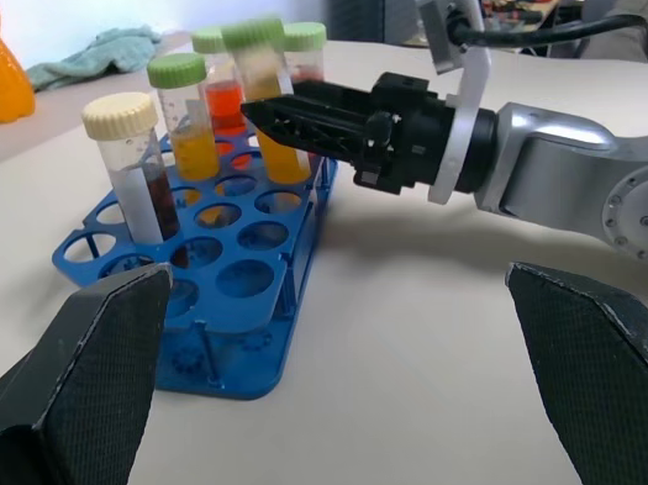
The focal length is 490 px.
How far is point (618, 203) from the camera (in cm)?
23.1
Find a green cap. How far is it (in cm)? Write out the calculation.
Location: (179, 69)
Endpoints: (149, 74), (205, 66)
Size in pixels = sqrt((205 - 149)**2 + (74 - 66)**2) = 57 px
Real size ~ 3.2 cm
Depth = focal length * real size / size in pixels = 490 * 3.2 / 57 = 27.5 cm
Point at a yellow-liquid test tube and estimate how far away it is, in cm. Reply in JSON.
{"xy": [253, 41], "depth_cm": 25.9}
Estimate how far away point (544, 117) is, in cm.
24.5
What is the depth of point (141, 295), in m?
0.085
